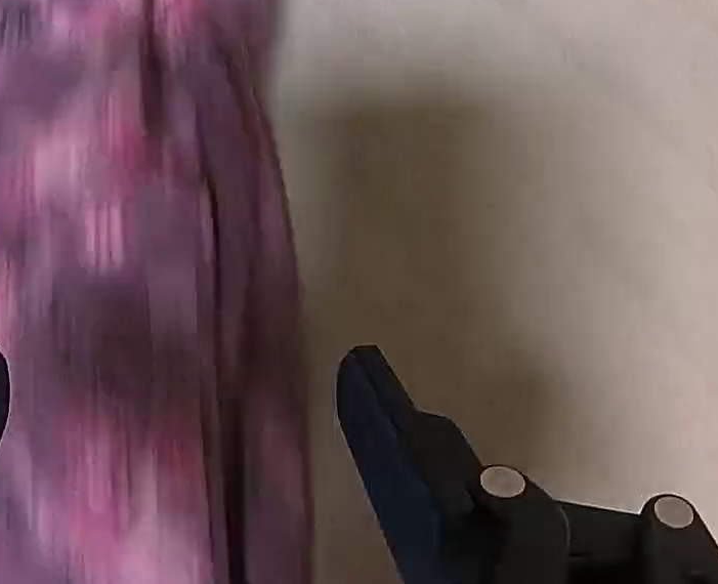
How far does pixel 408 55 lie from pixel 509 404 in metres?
0.088

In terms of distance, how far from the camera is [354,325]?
0.151 m

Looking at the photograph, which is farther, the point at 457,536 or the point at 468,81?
the point at 468,81

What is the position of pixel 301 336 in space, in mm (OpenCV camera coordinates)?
(-14, 11, 154)

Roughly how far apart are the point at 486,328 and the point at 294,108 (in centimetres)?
7.7

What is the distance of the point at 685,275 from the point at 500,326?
0.144ft

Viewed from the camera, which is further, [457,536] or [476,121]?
[476,121]

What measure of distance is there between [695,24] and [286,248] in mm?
118

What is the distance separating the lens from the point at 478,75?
0.145 meters

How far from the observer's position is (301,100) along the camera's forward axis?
16.3 centimetres

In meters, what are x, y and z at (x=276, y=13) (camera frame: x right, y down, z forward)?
(-0.021, -0.080, 0.168)

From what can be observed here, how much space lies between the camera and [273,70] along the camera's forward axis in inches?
6.55

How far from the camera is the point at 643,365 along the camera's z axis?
0.410 feet

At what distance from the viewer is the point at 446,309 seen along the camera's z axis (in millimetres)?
143

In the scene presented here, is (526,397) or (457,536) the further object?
(526,397)

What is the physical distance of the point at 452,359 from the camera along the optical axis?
142mm

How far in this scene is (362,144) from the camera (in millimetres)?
155

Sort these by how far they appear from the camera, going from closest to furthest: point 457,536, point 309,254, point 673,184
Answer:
point 457,536
point 673,184
point 309,254

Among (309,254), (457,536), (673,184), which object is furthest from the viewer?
(309,254)

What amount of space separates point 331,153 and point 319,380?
5.7cm

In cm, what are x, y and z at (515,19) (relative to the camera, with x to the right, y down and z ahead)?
(4.2, -6.4, 14.3)

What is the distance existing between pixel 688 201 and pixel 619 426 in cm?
4.9

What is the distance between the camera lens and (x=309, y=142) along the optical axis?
0.526 ft
